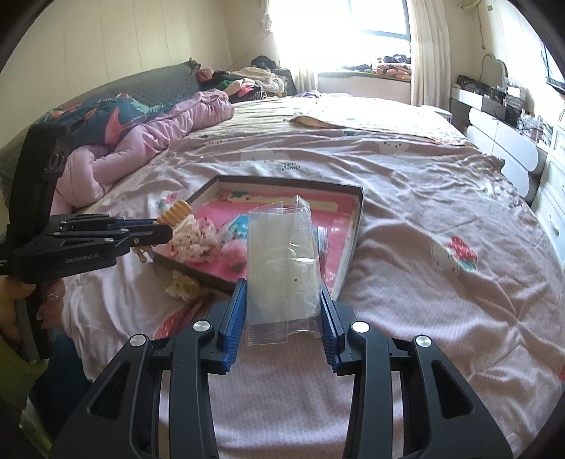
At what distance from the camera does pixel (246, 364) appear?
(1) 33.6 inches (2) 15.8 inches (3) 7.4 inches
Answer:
(3)
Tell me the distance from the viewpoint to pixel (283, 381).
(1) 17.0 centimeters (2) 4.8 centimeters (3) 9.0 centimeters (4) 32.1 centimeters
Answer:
(1)
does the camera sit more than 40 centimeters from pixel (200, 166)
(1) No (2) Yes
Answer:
(2)
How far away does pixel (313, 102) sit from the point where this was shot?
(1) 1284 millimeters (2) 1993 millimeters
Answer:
(1)
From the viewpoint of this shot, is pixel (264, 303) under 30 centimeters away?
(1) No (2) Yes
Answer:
(2)
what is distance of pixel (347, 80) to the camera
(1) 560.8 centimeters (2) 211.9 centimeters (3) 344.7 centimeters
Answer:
(2)
